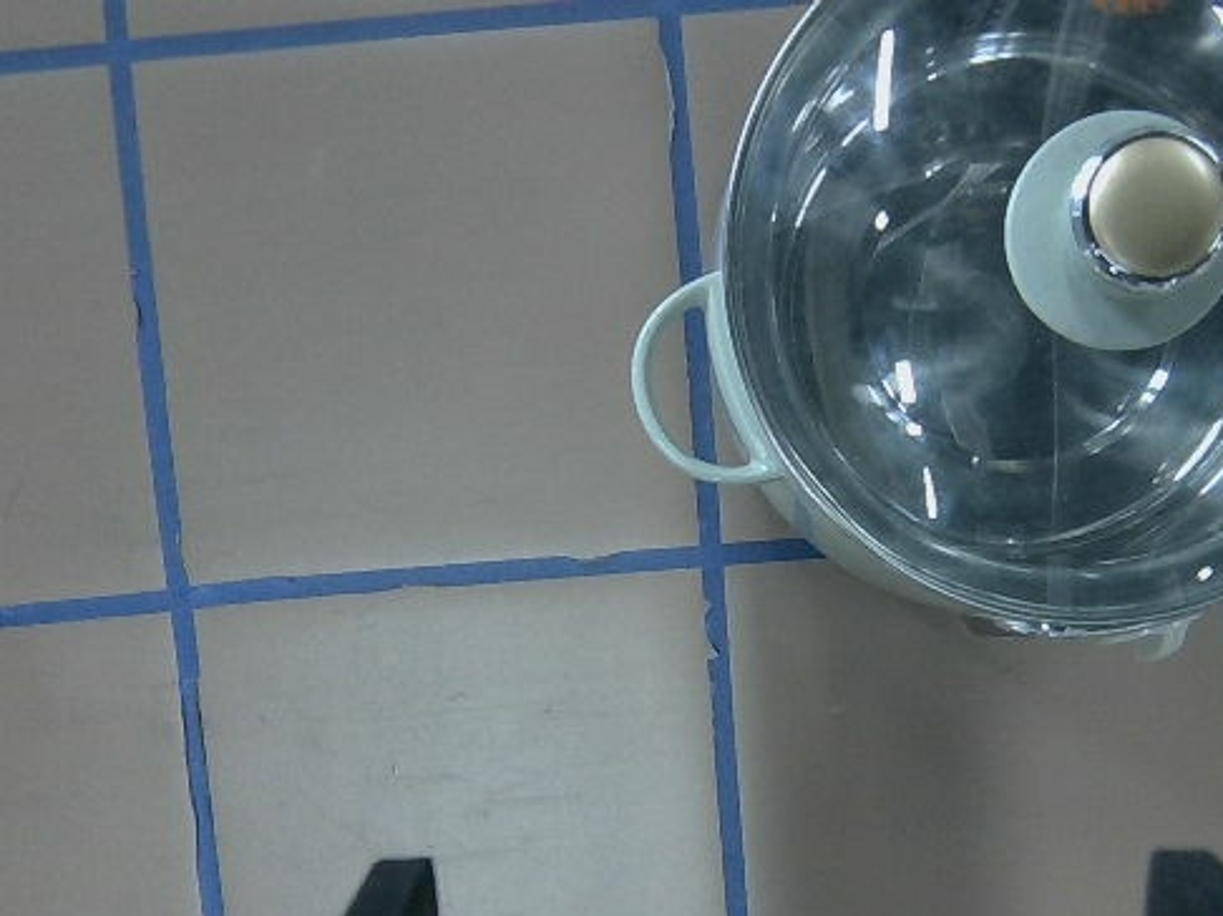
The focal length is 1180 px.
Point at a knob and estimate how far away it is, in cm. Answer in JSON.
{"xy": [1148, 207], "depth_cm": 31.4}
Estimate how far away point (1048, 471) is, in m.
0.444
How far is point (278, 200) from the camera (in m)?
0.509
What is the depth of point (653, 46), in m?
0.503
